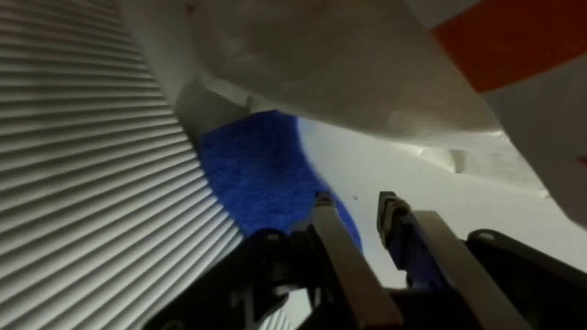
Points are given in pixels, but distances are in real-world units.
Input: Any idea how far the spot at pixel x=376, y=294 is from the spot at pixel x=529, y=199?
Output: about 0.147 metres
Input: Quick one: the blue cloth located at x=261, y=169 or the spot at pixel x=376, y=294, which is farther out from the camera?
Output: the blue cloth located at x=261, y=169
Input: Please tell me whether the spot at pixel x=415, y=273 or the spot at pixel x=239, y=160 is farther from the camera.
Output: the spot at pixel x=239, y=160
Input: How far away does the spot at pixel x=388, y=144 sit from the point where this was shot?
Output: about 0.195 metres
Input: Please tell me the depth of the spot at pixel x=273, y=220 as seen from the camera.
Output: about 0.205 metres
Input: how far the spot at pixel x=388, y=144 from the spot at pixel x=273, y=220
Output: about 0.082 metres
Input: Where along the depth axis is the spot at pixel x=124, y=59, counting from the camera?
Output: about 0.196 metres
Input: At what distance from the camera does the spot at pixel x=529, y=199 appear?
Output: about 0.181 metres
